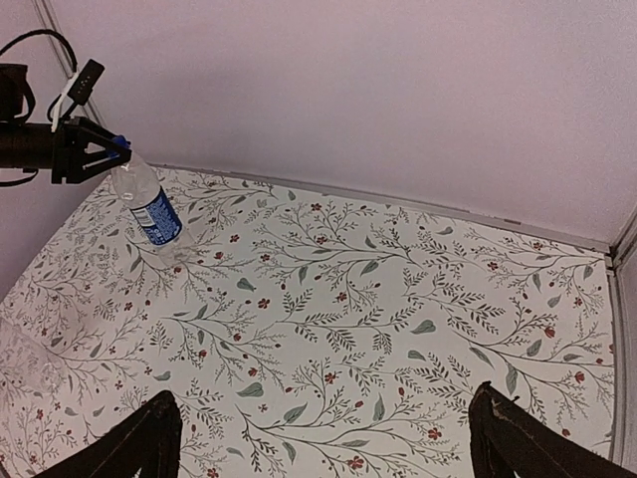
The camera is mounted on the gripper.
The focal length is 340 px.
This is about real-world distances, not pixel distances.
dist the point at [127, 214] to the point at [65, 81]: 16 inches
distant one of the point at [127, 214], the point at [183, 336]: the point at [127, 214]
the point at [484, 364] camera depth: 14 inches
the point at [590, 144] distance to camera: 14 inches
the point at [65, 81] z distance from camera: 25 inches
